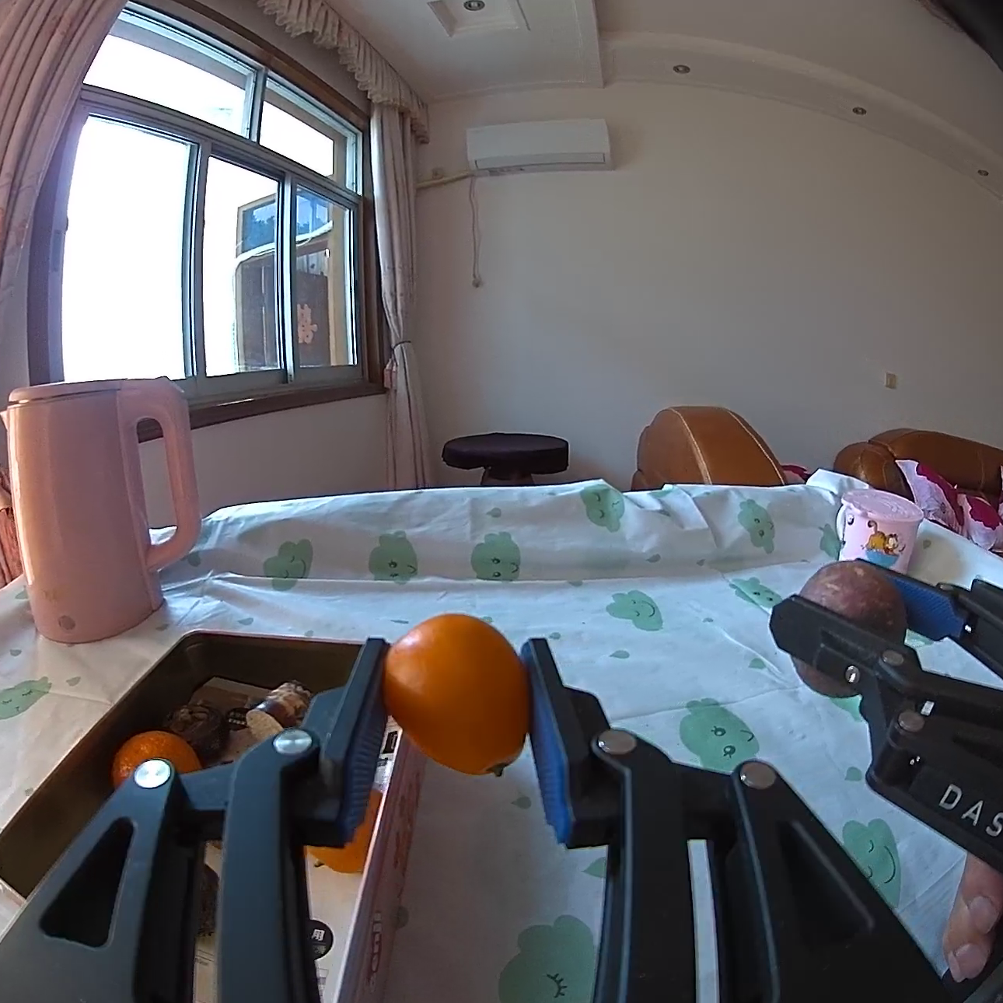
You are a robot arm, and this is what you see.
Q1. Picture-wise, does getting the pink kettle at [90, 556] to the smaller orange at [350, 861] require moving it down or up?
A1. Down.

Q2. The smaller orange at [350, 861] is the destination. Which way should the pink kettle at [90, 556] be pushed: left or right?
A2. Right.

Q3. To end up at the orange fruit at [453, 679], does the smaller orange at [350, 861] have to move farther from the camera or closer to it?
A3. Closer.

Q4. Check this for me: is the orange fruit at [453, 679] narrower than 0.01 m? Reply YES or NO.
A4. NO.

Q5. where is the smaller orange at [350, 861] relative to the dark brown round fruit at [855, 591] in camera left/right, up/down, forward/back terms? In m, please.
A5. 0.162 m to the left / 0.106 m down / 0.038 m forward.

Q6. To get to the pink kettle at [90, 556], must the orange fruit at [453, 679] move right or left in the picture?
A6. Left.

